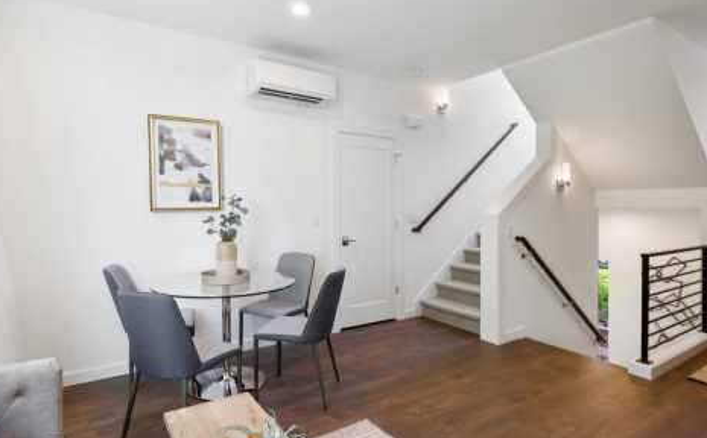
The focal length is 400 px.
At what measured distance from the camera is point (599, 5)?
2.80m

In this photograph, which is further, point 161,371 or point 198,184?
point 198,184

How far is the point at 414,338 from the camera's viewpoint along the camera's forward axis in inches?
157

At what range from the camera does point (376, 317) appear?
4.42m

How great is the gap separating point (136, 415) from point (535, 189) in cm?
403

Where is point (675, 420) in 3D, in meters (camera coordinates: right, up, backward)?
(1.95, -1.22, -2.58)

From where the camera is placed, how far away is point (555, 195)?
4523mm

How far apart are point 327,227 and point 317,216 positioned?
0.53 ft

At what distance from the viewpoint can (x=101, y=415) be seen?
2474 mm

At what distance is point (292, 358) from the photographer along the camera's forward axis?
3461mm

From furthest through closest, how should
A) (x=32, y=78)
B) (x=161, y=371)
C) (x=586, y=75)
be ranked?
(x=586, y=75) → (x=32, y=78) → (x=161, y=371)

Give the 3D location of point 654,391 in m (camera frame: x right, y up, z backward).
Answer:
(2.10, -1.20, -2.97)

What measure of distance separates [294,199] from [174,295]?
169 centimetres

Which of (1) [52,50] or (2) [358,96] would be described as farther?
(2) [358,96]

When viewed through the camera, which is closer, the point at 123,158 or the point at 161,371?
the point at 161,371

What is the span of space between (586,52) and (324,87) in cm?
227

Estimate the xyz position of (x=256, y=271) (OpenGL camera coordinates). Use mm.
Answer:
(-813, -430, -3323)

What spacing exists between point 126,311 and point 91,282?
3.63 ft

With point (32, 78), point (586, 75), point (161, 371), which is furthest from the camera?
point (586, 75)

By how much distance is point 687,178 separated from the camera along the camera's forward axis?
416cm

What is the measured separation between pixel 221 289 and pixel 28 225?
1.45 m

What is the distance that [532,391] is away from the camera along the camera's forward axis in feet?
9.61

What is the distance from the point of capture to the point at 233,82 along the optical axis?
11.2 feet
